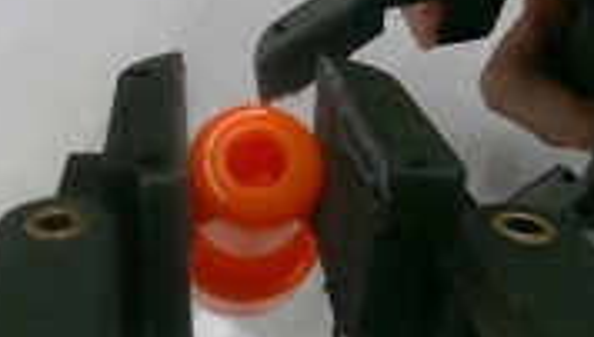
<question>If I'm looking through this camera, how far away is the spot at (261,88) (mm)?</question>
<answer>190 millimetres</answer>
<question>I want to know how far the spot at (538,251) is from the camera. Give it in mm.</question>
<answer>77 millimetres</answer>
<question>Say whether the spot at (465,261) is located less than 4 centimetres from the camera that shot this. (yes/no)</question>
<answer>no</answer>
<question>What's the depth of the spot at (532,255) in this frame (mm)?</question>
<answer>77 millimetres</answer>
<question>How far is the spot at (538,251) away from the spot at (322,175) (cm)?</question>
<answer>3.8 centimetres</answer>
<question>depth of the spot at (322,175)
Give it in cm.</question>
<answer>10.8 centimetres</answer>
